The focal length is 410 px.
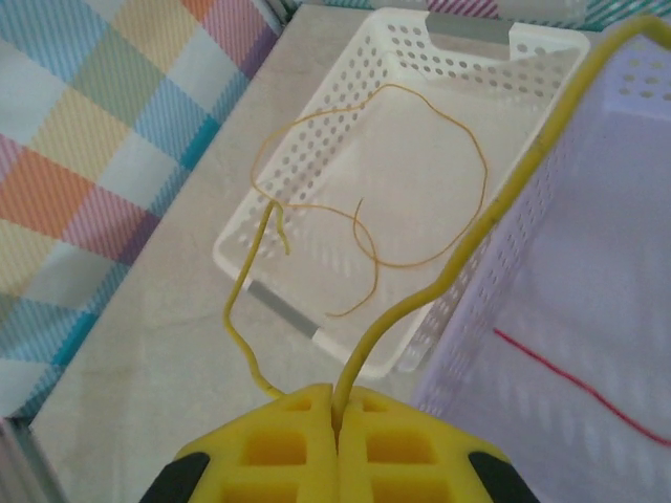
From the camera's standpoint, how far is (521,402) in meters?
0.305

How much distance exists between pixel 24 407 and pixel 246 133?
506 mm

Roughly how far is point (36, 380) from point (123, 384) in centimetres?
19.4

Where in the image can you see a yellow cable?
(503,200)

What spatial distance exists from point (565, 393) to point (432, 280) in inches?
5.19

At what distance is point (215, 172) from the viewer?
0.555 m

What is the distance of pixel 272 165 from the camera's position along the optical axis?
0.394m

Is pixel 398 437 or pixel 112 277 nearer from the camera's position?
pixel 398 437

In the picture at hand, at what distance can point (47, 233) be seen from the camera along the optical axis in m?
0.522

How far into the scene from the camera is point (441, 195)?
39.2 cm

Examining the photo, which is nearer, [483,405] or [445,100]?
[483,405]

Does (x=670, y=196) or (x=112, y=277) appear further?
(x=112, y=277)

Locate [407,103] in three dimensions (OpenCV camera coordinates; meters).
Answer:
(0.083, -0.163, 0.447)

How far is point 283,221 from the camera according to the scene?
43.7 centimetres

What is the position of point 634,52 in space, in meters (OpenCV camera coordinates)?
(0.220, -0.145, 0.295)

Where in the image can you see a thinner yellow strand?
(230, 314)

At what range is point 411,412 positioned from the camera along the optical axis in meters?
0.077

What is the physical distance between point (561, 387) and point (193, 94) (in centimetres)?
58.1

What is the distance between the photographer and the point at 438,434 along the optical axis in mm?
69
